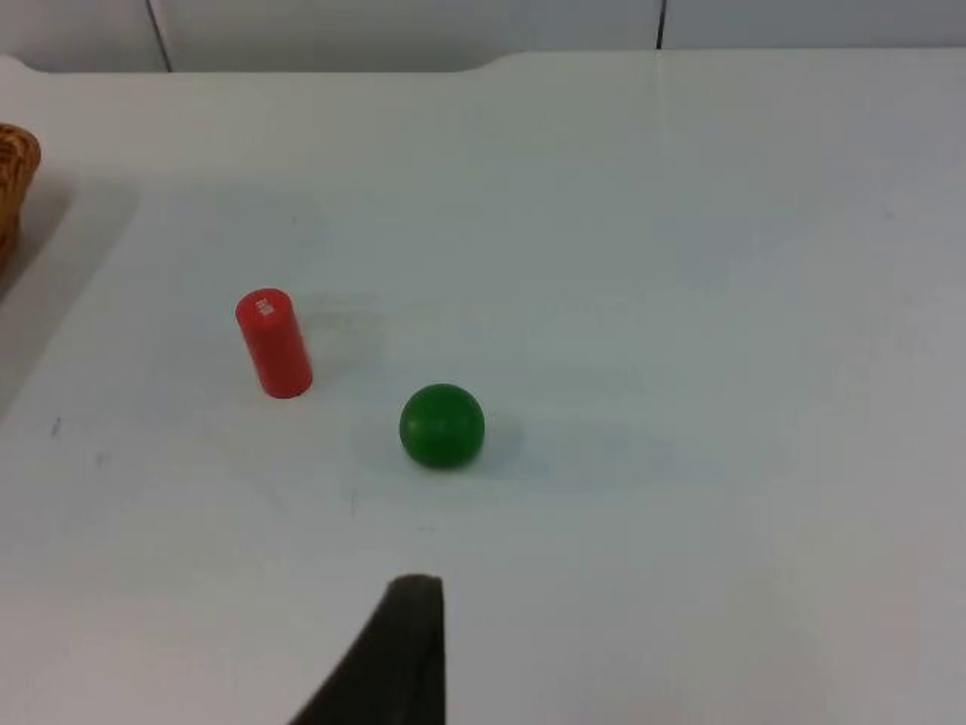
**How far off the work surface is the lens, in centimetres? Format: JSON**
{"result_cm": 39}

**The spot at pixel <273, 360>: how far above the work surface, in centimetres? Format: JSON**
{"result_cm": 3}

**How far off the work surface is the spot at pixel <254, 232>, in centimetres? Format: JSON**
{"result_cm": 0}

